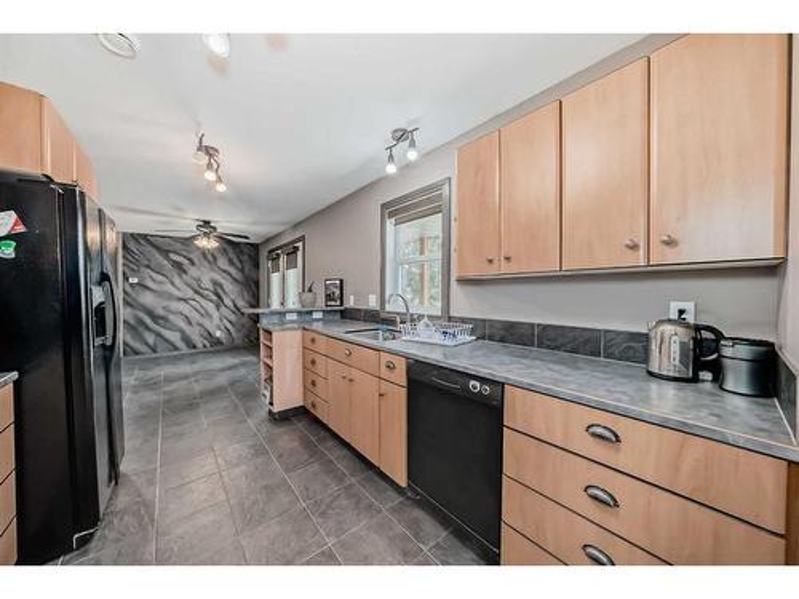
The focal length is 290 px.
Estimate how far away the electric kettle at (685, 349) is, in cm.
103.4
